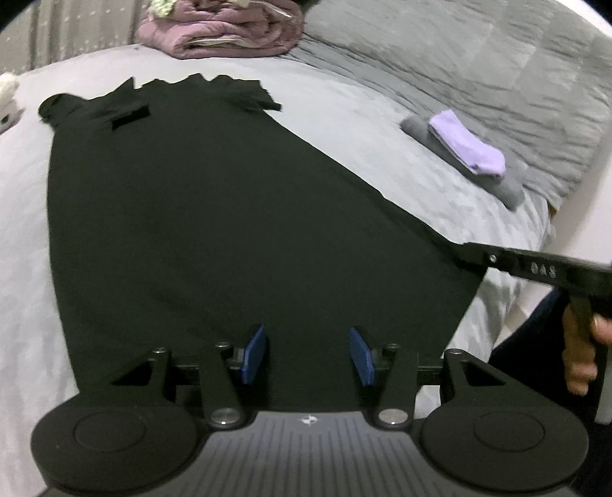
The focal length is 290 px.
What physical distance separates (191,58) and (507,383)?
3.406ft

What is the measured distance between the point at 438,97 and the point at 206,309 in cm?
80.2

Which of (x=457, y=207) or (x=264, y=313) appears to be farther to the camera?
(x=457, y=207)

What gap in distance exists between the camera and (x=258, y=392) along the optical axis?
0.15 meters

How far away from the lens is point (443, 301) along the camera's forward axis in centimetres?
22.7

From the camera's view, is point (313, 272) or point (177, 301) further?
point (313, 272)

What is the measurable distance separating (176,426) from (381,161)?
1.349 feet

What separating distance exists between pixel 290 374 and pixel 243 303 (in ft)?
0.18

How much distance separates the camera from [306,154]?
0.34 meters

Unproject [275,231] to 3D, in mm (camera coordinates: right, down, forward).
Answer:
(-26, -27, 232)

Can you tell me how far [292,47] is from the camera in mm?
894

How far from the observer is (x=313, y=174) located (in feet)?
1.01

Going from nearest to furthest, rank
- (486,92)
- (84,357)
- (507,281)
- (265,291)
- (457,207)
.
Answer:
1. (84,357)
2. (265,291)
3. (507,281)
4. (457,207)
5. (486,92)

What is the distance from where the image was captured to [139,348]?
0.14 m

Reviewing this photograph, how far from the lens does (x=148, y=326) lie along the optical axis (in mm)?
150

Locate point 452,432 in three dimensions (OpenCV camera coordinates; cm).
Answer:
(3.3, 3.8, 5.1)

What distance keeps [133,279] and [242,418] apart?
148 mm

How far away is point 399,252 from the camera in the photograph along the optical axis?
0.26m

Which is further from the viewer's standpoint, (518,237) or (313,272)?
(518,237)

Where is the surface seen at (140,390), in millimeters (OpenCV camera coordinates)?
(-47, 35, 65)

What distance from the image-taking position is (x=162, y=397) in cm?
6.4

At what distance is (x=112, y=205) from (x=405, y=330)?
259 millimetres

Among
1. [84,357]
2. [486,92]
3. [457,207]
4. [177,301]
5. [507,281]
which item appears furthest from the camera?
[486,92]
